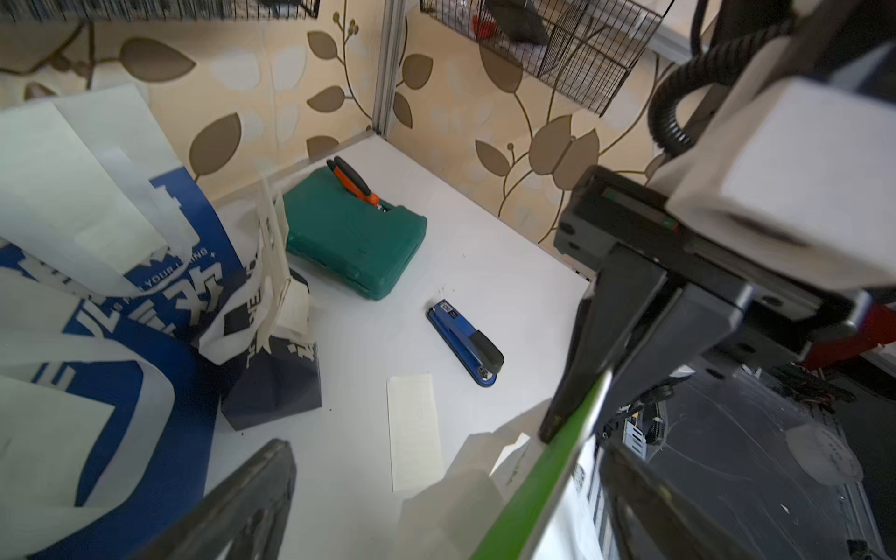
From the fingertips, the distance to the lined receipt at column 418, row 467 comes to 371 mm.
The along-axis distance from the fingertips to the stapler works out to 326 mm.
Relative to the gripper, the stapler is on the right.
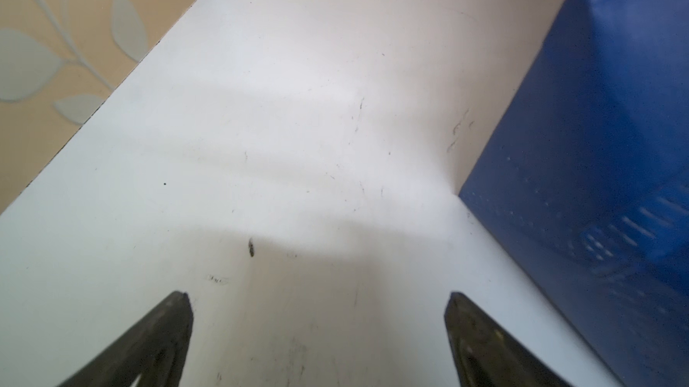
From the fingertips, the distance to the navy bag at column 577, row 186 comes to 96 mm.
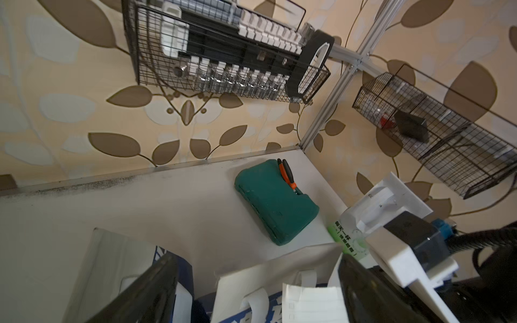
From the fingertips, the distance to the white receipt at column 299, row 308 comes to 115 mm.
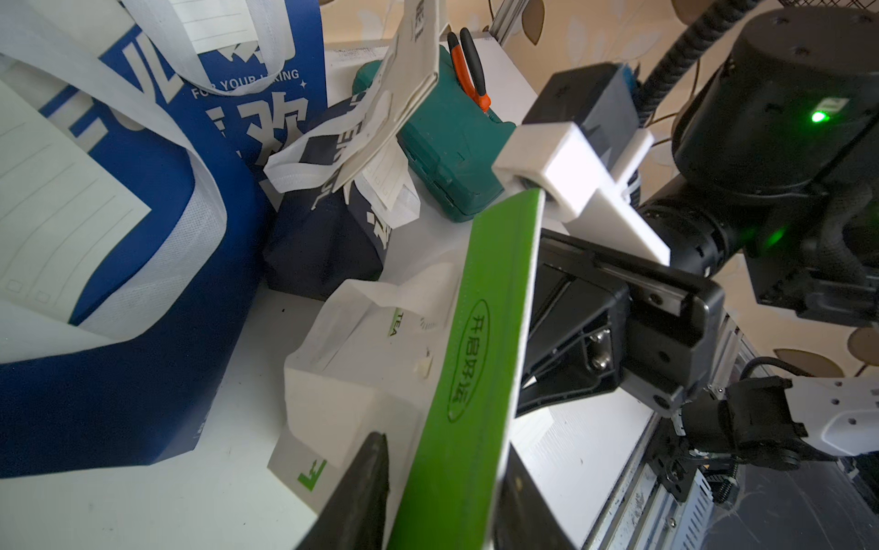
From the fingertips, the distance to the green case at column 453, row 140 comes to 396 mm.
